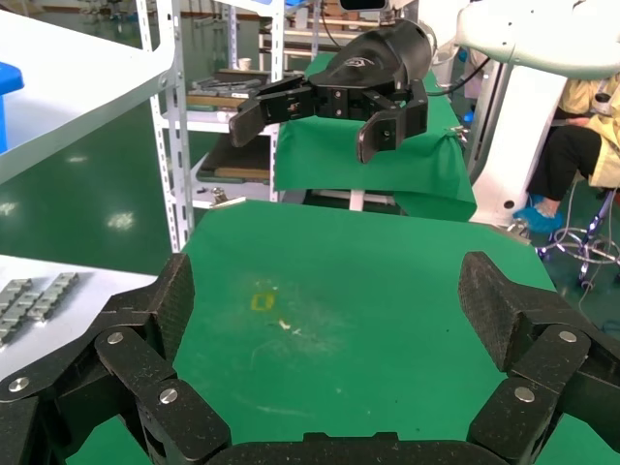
In this picture, how far from the camera is the surface at (511, 149)? In m, please.

1.84

farther from camera: the surface at (66, 215) than the surface at (194, 93)? Return a boolean.

true

What's the z-distance of the surface at (449, 132) from the camera? In m, please.

1.33

Is the surface at (17, 274) nearer the camera than the surface at (311, 186), or is it the reverse?

surface at (17, 274)

For this image, determine the depth of the surface at (115, 238). In m, please.

2.05

Judging from the image, how far is the surface at (66, 215) from the surface at (449, 132)? In m, please.

1.94

I want to know how far the surface at (311, 186) is from the surface at (115, 238). In m, please.

1.15

Find the real distance, not the image one, between the surface at (17, 274) and the surface at (194, 93). In m, please.

1.18

